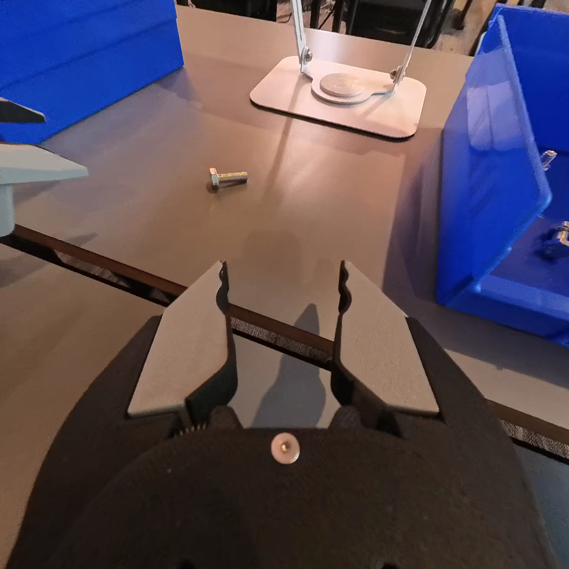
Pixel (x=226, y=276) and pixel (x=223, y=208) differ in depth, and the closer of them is pixel (x=226, y=276).
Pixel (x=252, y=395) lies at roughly 15.3 cm from the camera.
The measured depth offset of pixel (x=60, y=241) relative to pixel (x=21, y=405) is 6.1 cm.
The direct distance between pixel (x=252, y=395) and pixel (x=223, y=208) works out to 16.8 cm.
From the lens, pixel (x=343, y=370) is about 7.1 cm away.
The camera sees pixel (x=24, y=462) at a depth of 13.3 cm.
